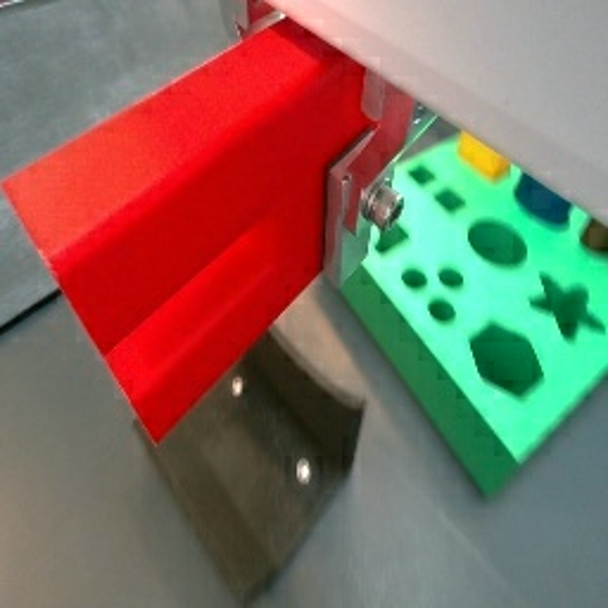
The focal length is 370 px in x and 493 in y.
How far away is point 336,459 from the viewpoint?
0.276 meters

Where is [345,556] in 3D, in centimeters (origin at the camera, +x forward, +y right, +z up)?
(24.9, 3.3, -12.8)

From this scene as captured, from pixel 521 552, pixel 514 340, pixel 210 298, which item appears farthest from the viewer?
pixel 514 340

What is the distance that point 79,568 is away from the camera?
244 millimetres

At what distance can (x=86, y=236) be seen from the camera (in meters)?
0.078

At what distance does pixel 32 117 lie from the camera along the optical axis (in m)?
0.363

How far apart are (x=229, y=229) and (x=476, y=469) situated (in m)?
0.246

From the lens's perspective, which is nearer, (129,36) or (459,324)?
(459,324)

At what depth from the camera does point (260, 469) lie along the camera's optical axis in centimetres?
27.2

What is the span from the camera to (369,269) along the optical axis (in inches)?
12.52

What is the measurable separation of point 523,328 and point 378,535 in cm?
16.3

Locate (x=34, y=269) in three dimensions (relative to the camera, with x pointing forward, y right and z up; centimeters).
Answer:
(35.3, -25.2, 2.5)

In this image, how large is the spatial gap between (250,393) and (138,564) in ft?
0.385

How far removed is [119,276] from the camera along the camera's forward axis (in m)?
0.086

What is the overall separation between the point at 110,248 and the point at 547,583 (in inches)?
11.78

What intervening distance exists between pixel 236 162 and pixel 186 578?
22.6cm

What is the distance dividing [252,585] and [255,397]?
11.0 cm

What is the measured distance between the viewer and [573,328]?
0.301m

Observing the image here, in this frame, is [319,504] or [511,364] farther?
[511,364]

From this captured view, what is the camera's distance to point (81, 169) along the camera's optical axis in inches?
3.35

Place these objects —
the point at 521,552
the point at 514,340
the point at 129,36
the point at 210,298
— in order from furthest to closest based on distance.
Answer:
the point at 129,36 > the point at 514,340 > the point at 521,552 > the point at 210,298

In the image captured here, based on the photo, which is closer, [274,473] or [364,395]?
[274,473]

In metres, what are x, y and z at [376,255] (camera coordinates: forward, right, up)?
(0.327, 0.070, 0.032)
